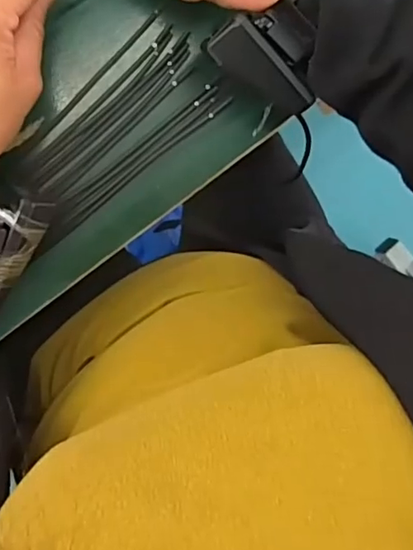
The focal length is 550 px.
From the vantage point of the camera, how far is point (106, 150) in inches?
14.07

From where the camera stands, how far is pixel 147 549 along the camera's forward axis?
178mm

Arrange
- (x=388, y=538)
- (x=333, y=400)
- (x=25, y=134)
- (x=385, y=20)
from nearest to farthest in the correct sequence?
(x=388, y=538)
(x=333, y=400)
(x=385, y=20)
(x=25, y=134)

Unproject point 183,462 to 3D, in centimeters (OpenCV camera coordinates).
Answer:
(-0.8, 6.0, 19.4)

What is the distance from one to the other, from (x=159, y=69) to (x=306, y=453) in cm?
25.9

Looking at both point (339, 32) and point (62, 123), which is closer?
point (339, 32)

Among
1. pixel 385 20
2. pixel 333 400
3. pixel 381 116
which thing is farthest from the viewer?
pixel 381 116

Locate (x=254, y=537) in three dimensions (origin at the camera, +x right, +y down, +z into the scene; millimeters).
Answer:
(14, 76, 179)

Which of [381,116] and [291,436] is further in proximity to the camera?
[381,116]

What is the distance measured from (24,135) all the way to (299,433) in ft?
0.841

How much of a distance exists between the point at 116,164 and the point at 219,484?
0.758 feet

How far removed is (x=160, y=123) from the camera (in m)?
0.360

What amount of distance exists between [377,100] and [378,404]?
170mm

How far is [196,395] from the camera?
0.220 metres

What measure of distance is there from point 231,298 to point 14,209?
0.145 meters

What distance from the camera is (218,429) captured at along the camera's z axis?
7.89 inches

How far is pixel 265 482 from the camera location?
0.610 ft

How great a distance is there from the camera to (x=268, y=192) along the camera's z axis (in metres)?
0.610

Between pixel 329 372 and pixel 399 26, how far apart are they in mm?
177

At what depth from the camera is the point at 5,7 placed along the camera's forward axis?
239mm

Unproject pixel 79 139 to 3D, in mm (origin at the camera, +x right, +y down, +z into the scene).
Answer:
(-84, -90, 352)

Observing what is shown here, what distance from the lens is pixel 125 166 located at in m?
0.362

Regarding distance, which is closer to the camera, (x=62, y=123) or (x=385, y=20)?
(x=385, y=20)
